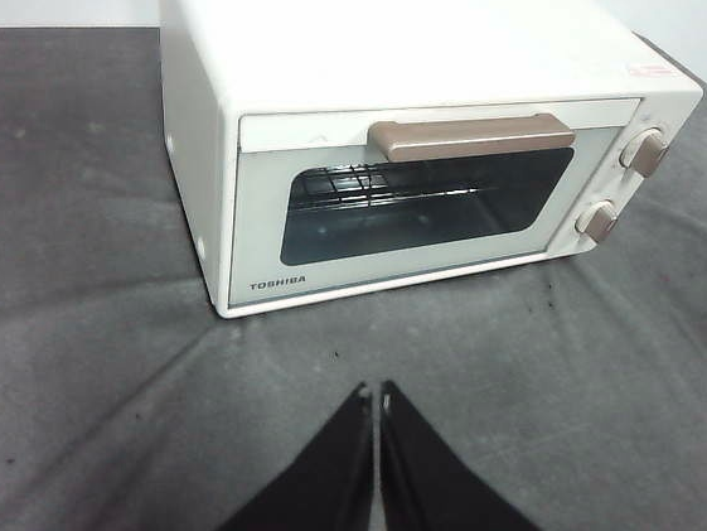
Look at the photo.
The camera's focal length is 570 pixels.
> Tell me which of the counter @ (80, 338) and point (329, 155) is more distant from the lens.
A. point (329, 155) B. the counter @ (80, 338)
B.
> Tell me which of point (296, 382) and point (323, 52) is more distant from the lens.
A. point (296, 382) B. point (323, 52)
A.
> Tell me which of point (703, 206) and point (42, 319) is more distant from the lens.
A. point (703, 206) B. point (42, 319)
A.
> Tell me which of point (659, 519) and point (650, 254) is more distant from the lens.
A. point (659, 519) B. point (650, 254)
B.
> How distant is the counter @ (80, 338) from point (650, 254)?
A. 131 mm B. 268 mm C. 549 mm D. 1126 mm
C.
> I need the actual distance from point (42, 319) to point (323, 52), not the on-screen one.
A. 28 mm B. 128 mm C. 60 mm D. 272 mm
D.
